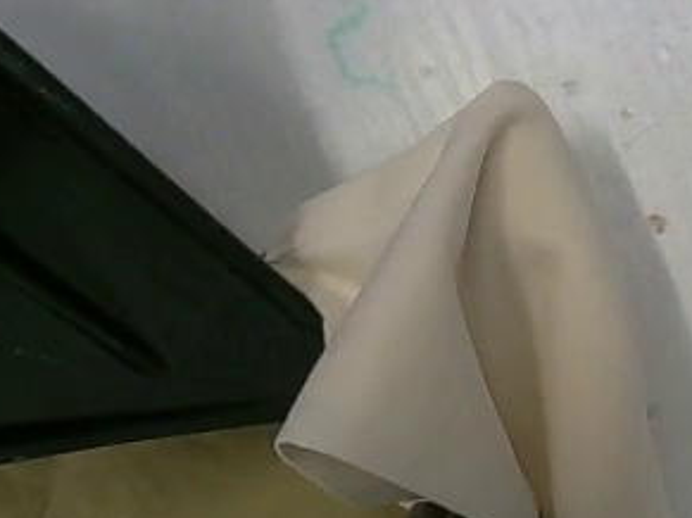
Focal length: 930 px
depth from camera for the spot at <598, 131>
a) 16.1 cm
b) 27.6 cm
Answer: a)
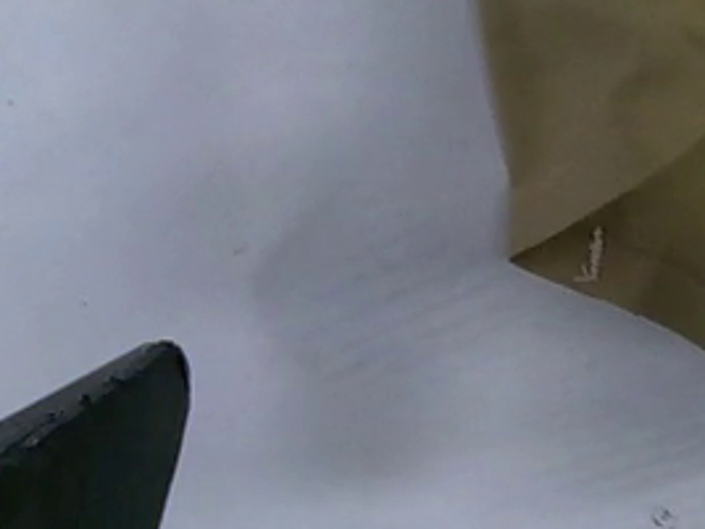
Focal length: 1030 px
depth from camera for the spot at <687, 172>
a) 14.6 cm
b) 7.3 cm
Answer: a)
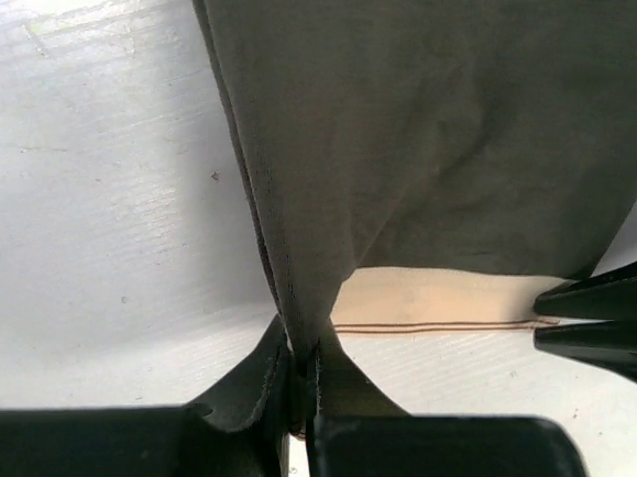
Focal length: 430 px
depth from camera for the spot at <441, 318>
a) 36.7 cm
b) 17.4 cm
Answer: b)
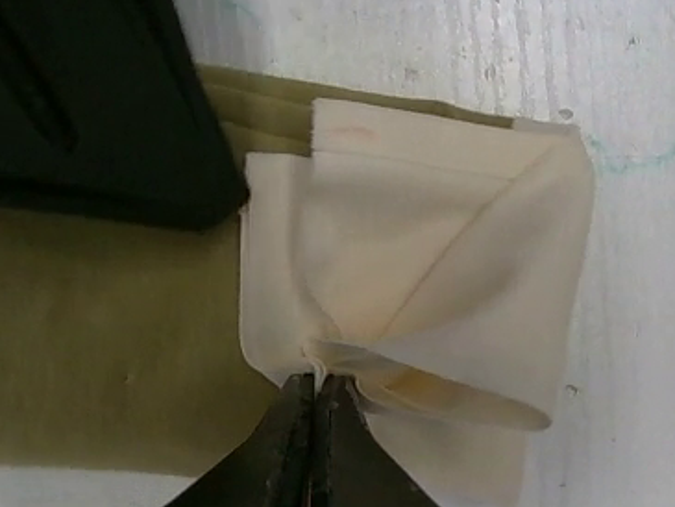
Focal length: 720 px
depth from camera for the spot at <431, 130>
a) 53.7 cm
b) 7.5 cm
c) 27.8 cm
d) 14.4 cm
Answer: d)
